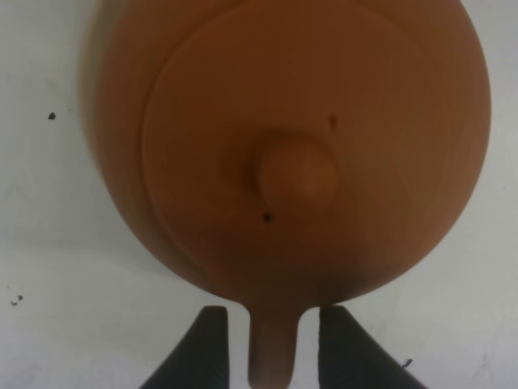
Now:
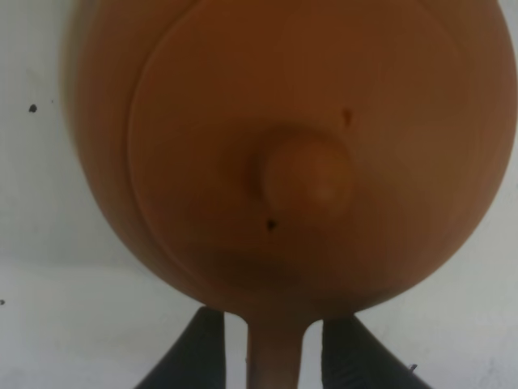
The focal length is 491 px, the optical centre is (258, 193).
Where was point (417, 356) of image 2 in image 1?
[411, 352]
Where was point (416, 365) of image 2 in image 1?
[411, 360]
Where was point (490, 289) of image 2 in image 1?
[480, 285]
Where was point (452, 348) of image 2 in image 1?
[445, 343]
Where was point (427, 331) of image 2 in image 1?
[420, 326]
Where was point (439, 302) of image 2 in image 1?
[432, 298]
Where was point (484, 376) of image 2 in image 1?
[477, 371]
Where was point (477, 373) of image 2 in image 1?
[470, 368]
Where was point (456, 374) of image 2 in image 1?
[449, 369]
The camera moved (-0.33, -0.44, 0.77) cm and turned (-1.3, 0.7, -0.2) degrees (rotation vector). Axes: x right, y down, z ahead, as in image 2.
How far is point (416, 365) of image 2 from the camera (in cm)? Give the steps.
In image 1: (411, 360)
Lens distortion: small
Corrected for the turn = (411, 360) rotated by (1.3, -0.7, 0.2) degrees = (403, 348)
Shift in y = 348 - 365 = -17 px
Pixels from centre = 348 - 193 = 155 px
Depth = (focal length * move down - pixels from centre * move ahead) / shift = (491 * (-0.44) - 155 * 0.77) / (-17) = (-216.04 - 119.35) / (-17) = -335.39 / (-17) = 19.7 cm
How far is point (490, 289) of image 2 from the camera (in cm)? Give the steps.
In image 1: (480, 285)
Lens distortion: small
Corrected for the turn = (480, 285) rotated by (1.3, -0.7, 0.2) degrees = (472, 274)
Shift in x = 472 - 490 = -18 px
Pixels from centre = 472 - 258 = 214 px
Depth = (focal length * move right - pixels from centre * move ahead) / shift = (491 * (-0.33) - 214 * 0.77) / (-18) = (-162.03 - 164.78) / (-18) = -326.81 / (-18) = 18.2 cm
